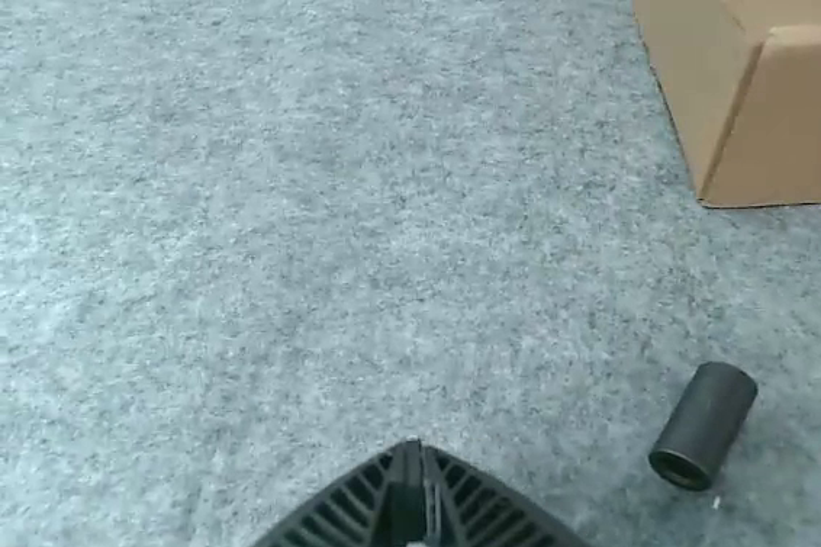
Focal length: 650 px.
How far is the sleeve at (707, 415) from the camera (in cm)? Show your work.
Real span ≈ 3.7 cm
Opposite edges: (673, 484), (732, 366)
Span in pixels = √((732 − 673)² + (484 − 366)²) = 132 px
Distance from the camera = focal length × real span / span in pixels = 650 × 3.7 / 132 = 18.2 cm
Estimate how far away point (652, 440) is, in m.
0.192
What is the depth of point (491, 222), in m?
0.238
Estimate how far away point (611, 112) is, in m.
0.267
